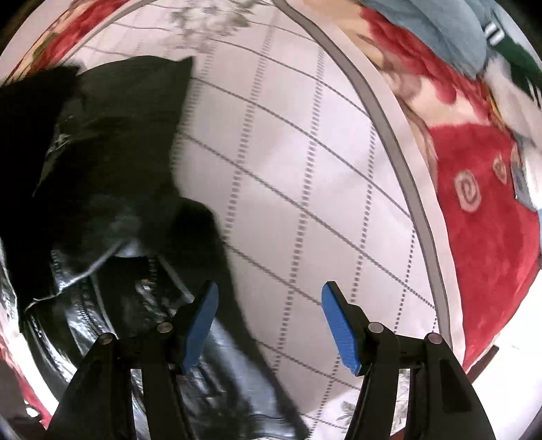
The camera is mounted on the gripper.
Need depth of the spot at pixel column 287, row 315 from the camera.
It's about 15.5 cm away.
Where in the image do you see the white sheet, and how far from the camera (in centimeters)?
column 305, row 168, 15.9 cm
What's the z-distance of the spot at pixel column 369, row 279 from the camera?
16.0 cm or so.
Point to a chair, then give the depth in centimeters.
I don't see any chair in this image.
